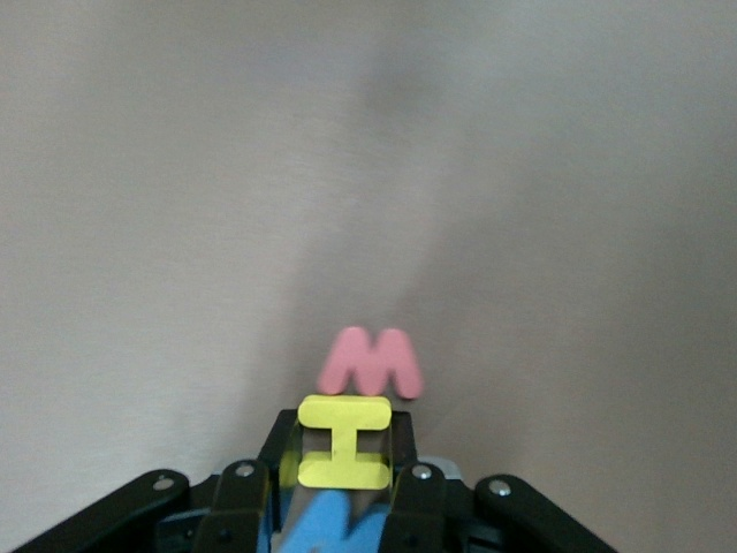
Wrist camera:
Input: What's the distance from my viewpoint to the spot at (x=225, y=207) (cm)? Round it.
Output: 16 centimetres
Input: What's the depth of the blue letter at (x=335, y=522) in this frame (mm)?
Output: 154 millimetres
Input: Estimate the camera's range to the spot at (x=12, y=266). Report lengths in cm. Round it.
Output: 16 centimetres
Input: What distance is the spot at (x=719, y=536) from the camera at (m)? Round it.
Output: 0.17 metres
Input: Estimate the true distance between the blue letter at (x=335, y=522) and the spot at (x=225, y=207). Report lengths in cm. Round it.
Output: 12 centimetres
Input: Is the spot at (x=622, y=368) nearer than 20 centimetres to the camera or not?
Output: yes
